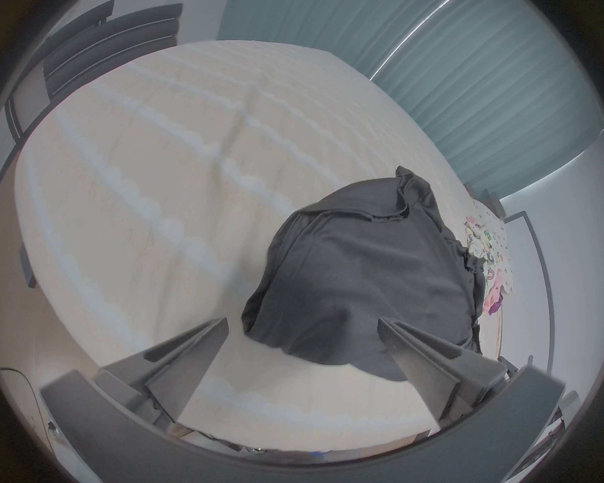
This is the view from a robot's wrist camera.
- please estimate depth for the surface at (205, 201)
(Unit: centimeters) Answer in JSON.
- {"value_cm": 11.5}
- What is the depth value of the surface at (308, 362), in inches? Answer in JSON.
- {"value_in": 4.3}
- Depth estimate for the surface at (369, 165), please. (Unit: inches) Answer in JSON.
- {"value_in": 9.4}
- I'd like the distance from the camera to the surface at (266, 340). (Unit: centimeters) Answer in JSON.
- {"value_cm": 10.4}
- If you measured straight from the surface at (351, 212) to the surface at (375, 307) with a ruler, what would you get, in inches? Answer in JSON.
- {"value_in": 4.0}
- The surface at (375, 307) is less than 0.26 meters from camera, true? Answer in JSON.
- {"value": true}
